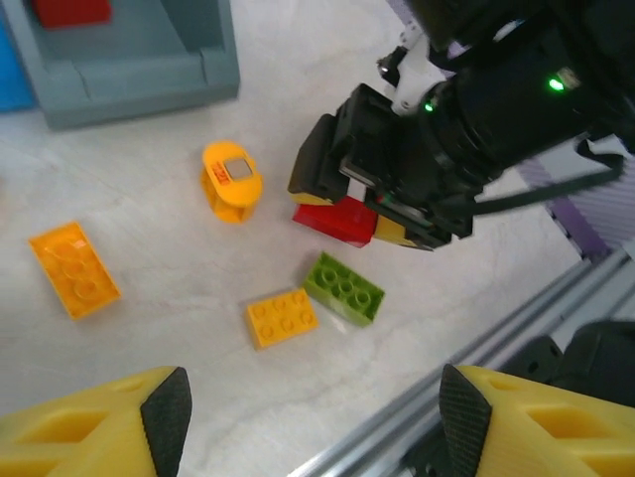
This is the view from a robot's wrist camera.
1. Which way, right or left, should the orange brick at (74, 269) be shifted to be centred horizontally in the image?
right
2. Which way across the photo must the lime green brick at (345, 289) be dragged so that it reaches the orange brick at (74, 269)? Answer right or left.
left
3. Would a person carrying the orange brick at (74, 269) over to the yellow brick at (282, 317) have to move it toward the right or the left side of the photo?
right
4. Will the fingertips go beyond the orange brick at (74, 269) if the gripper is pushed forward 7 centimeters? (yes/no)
No.
